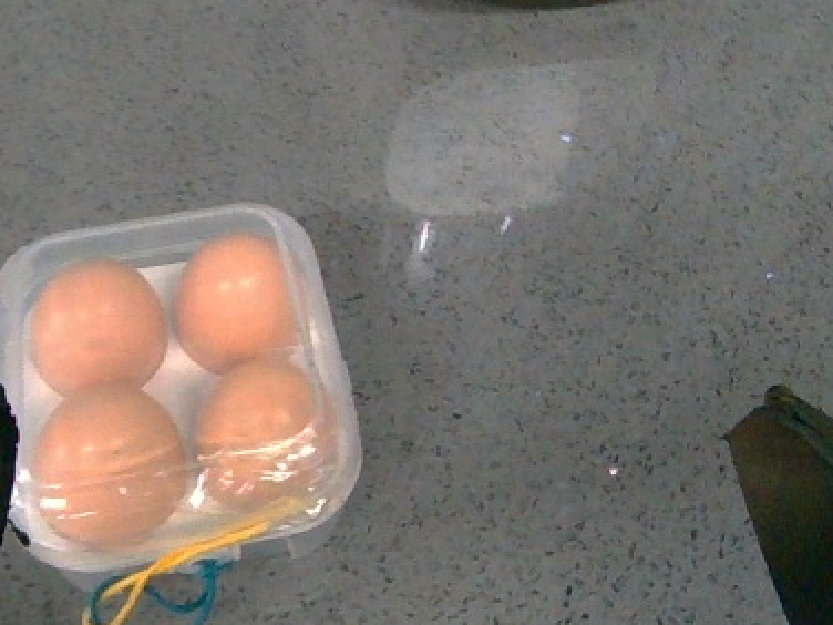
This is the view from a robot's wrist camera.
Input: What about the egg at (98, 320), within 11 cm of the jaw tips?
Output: No.
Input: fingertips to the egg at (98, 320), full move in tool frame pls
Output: 6.6 cm to the left, 8.3 cm down, 13.5 cm forward.
